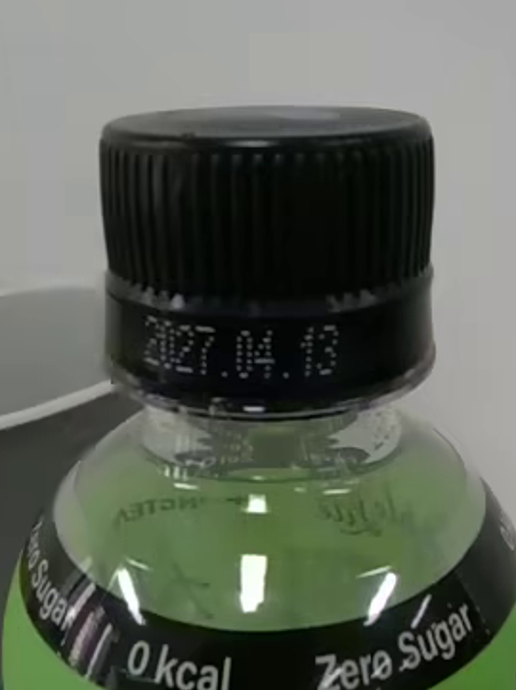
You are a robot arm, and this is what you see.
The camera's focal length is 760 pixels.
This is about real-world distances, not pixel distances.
[INFO] the point at (86, 190) distance from the point at (258, 79): 11 cm
[INFO] the point at (258, 79) depth: 40 cm
[INFO] the point at (427, 37) camera distance: 39 cm
[INFO] the point at (417, 44) depth: 39 cm
[INFO] the point at (35, 138) depth: 43 cm
